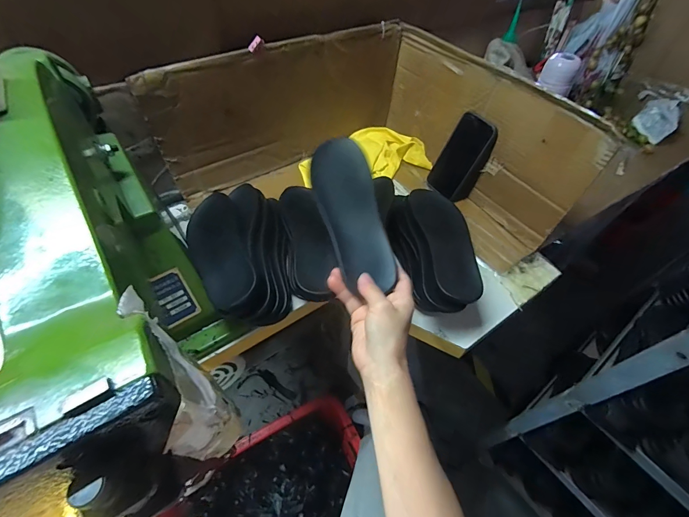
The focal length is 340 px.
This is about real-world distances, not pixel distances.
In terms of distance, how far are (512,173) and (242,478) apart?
102.2 cm

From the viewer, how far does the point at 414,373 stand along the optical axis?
1296mm

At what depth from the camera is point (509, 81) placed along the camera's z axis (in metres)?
0.581

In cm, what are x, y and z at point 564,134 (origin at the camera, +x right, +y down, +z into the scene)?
(35.4, -20.0, 54.2)

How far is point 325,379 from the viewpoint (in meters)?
1.202

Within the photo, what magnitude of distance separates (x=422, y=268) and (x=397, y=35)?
1.695 ft

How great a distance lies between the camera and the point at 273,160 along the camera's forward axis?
0.747 meters

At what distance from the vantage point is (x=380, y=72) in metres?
0.752

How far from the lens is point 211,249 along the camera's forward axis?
0.488 m

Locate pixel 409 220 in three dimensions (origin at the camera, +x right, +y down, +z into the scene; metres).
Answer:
(0.112, -0.065, 0.577)

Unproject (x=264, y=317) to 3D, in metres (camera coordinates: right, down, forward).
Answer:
(-0.113, 0.083, 0.473)

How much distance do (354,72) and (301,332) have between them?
812mm

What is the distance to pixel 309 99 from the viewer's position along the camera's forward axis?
696 mm

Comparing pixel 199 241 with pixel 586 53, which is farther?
pixel 586 53

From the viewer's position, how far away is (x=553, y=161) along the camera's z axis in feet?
1.878

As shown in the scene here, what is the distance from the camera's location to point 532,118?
56.8 cm

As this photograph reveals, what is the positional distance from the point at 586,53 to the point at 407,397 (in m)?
1.286

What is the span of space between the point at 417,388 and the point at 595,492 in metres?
0.634

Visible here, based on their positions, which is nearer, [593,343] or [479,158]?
[479,158]

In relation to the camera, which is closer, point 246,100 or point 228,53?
point 228,53

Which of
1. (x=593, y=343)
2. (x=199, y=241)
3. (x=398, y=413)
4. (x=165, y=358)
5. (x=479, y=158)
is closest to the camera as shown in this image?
(x=165, y=358)

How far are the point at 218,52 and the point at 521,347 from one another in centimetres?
138.6

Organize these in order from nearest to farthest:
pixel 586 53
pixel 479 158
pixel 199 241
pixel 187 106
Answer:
pixel 199 241
pixel 187 106
pixel 479 158
pixel 586 53
